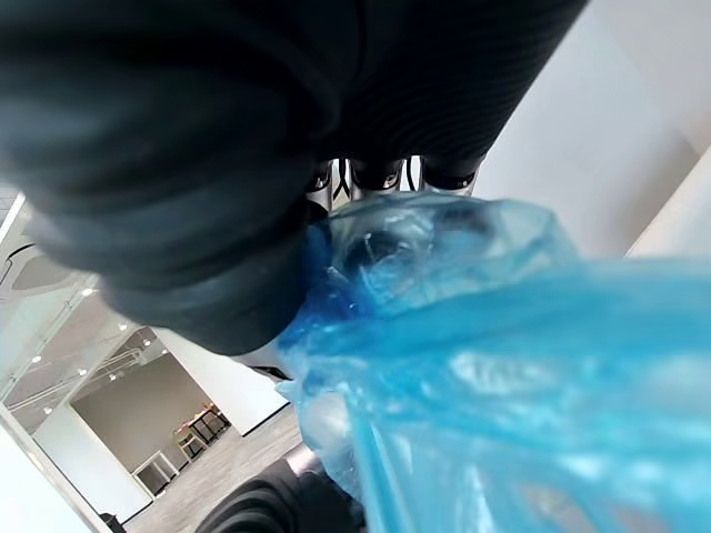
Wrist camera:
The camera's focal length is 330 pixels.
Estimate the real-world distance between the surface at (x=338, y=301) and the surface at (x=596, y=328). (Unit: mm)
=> Around 65 mm.
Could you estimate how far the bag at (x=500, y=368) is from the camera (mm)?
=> I'd estimate 80 mm.
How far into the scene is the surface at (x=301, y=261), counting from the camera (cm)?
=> Close to 8.0 cm.
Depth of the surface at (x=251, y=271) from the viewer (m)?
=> About 0.072 m.
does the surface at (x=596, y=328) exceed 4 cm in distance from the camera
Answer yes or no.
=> Yes
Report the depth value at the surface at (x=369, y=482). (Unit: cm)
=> It's 7.6 cm away.
